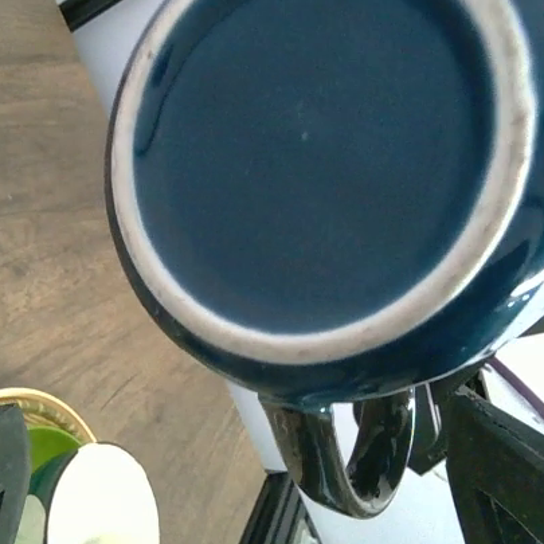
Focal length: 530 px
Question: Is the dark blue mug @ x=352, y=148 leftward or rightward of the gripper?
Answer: right

